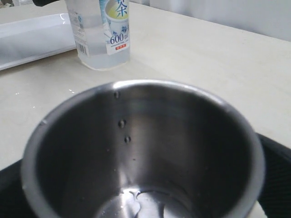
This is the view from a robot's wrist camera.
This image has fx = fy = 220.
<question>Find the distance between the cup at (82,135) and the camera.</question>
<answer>~10 cm</answer>
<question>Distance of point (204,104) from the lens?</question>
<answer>~9 cm</answer>
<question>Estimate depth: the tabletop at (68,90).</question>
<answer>~25 cm</answer>
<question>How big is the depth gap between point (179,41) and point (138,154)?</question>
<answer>~25 cm</answer>
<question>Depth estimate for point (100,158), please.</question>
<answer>~11 cm</answer>
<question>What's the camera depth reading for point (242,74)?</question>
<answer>~28 cm</answer>
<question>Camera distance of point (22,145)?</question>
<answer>~18 cm</answer>
